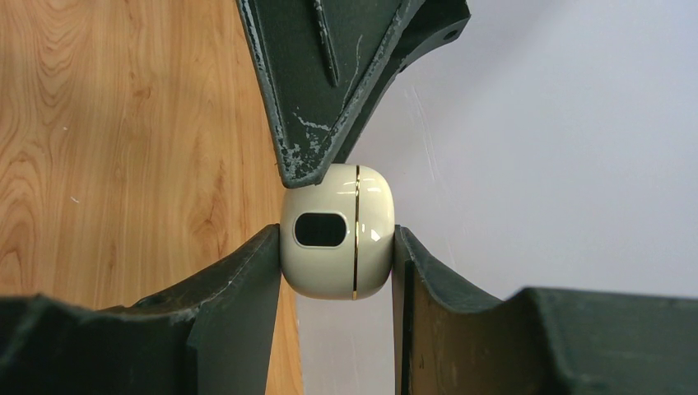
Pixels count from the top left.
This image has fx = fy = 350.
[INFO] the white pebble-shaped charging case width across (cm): 4.2
